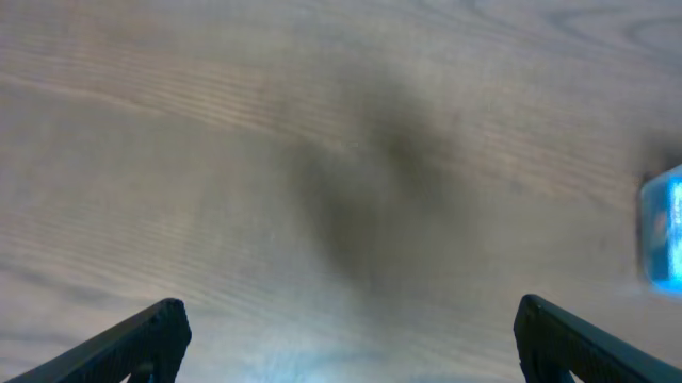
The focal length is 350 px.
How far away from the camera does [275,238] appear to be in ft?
1.105

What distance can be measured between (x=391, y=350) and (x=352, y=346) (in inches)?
1.37

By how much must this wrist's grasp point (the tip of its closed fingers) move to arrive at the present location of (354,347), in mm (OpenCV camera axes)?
(10, 103, 208)

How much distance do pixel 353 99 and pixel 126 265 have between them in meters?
0.287

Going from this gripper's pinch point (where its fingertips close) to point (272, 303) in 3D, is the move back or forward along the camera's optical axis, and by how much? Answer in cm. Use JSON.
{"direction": "forward", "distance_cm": 22.0}

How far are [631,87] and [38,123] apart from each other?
0.674 meters

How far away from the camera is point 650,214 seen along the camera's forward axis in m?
0.331

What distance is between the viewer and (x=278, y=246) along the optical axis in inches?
13.16

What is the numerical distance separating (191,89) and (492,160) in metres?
0.345

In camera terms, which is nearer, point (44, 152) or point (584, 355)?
point (584, 355)

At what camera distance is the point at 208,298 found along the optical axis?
31.7 cm

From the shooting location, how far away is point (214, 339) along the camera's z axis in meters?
0.305

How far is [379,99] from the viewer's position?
0.392 m

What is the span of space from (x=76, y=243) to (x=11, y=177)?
0.111 meters

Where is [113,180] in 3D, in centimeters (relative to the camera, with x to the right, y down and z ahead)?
(-24.0, -1.2, 35.7)

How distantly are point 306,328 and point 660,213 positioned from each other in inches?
13.63

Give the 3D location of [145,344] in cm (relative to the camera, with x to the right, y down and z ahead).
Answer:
(-4.4, 3.4, 7.7)

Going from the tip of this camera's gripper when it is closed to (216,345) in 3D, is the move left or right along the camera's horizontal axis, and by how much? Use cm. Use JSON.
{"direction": "left", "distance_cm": 11.1}

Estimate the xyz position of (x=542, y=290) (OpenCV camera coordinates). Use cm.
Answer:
(18.5, 9.2, 31.9)

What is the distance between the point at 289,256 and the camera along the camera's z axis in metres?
0.331

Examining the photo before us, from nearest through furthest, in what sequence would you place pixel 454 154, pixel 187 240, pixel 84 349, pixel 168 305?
pixel 84 349, pixel 168 305, pixel 187 240, pixel 454 154

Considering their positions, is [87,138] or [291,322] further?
[87,138]

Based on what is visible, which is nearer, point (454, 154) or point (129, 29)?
point (454, 154)

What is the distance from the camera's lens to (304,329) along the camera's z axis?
308 mm

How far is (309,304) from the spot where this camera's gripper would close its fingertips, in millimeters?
233

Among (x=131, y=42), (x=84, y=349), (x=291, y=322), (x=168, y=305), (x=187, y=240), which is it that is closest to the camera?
(x=84, y=349)

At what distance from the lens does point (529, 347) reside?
88mm
